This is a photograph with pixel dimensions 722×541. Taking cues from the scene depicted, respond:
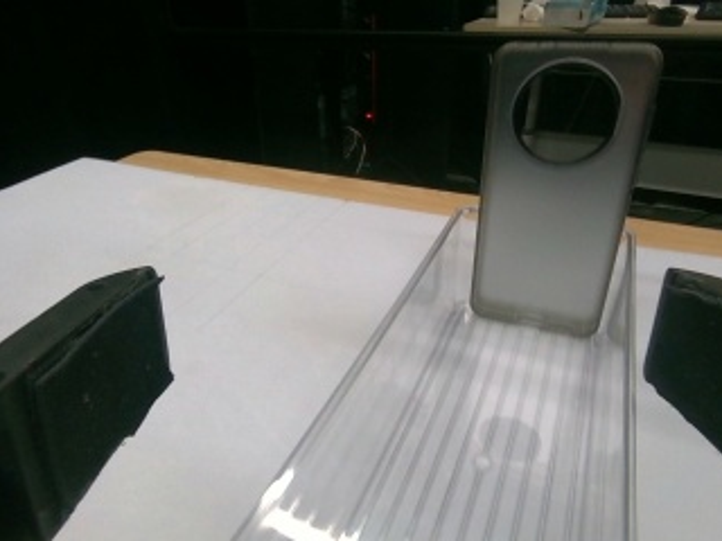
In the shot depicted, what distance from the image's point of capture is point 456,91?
1.81m

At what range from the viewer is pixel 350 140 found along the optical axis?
2085mm

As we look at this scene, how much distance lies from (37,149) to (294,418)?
4.458 feet

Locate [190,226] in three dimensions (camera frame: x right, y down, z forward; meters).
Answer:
(-0.162, -0.042, 0.467)

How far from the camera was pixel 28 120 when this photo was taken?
1246 millimetres

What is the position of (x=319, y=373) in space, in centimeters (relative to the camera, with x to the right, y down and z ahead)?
(-2.5, 6.1, 29.2)

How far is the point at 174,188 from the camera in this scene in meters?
0.55

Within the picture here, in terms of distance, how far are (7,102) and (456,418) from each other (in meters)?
1.40

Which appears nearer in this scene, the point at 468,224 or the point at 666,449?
the point at 666,449

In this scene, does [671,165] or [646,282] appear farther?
[671,165]

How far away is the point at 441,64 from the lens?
167.8 centimetres

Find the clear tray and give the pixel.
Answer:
[472, 449]

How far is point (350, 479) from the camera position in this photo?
0.692 feet

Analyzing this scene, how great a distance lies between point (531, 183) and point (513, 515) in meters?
0.17

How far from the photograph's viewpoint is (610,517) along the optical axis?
20.6 cm

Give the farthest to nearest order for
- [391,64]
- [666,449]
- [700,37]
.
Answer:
[391,64]
[700,37]
[666,449]

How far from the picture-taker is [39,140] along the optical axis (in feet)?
4.20

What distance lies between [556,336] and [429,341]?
8.1 cm
